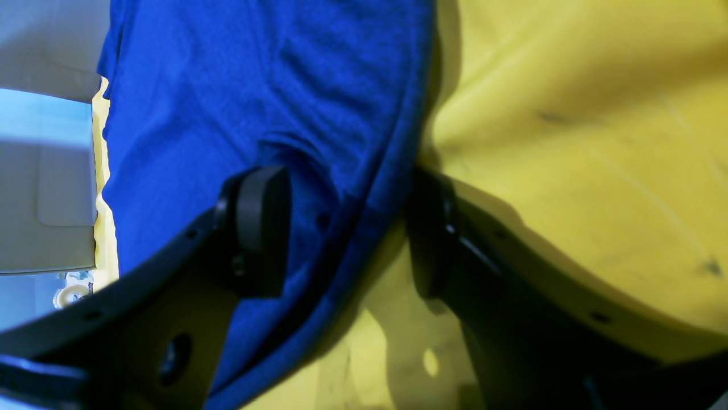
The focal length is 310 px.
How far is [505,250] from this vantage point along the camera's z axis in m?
0.071

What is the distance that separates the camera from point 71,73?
741mm

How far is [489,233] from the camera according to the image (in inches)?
3.04
